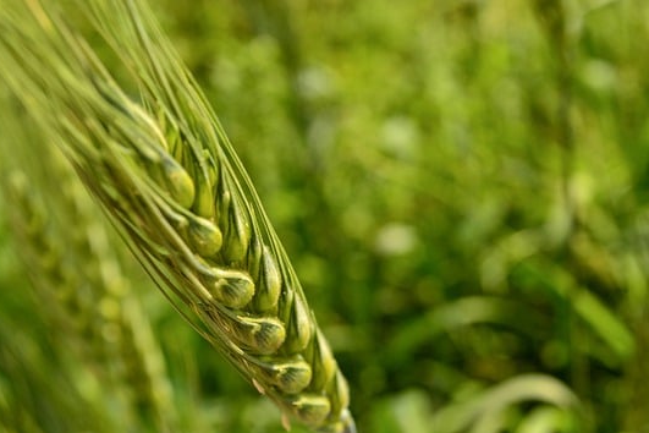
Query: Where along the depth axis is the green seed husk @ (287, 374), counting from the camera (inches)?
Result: 7.2 in, roughly.
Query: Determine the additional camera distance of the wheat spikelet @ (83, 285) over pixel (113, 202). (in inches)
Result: 4.0 in.
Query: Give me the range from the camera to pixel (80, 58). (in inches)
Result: Looks like 6.4 in.
